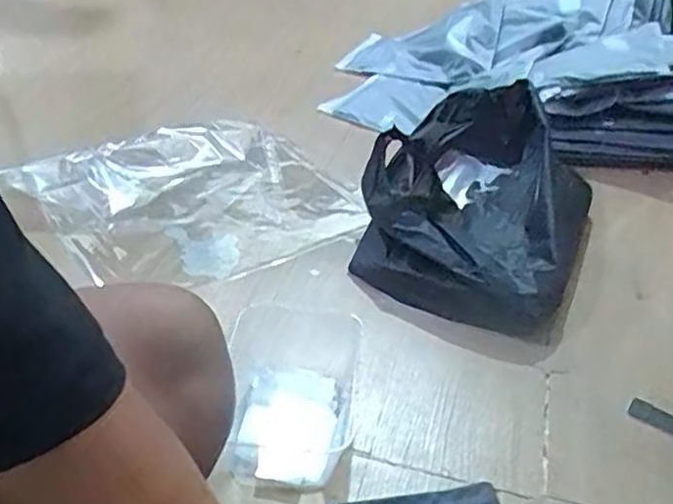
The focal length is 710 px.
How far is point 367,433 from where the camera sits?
2.175ft

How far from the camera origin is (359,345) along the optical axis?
29.83 inches

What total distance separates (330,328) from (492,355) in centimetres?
17.6

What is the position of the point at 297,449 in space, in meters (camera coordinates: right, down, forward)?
(-0.034, 0.173, 0.619)

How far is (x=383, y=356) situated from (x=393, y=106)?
67.3 centimetres

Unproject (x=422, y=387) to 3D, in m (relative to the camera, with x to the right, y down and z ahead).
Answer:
(0.087, 0.136, 0.716)

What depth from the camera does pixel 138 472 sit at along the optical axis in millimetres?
333

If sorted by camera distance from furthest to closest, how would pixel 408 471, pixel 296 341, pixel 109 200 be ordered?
pixel 109 200 → pixel 296 341 → pixel 408 471

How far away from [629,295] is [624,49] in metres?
0.47

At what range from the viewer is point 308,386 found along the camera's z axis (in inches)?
27.25

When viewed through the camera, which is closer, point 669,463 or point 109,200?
point 669,463

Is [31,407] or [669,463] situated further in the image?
[669,463]

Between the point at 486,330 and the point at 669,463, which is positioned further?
the point at 486,330

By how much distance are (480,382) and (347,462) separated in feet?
0.59

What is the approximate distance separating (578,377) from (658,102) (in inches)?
22.83

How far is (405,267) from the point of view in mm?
820

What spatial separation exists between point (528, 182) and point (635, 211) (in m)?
0.20

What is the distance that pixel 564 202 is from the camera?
3.324ft

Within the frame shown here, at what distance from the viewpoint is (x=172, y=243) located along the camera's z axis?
90.0 cm

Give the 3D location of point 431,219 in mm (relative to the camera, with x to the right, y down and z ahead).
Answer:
(111, -38, 830)

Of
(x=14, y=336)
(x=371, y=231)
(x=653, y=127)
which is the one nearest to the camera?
(x=14, y=336)

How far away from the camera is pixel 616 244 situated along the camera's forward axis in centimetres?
103.0

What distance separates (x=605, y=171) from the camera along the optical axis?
110.0 centimetres
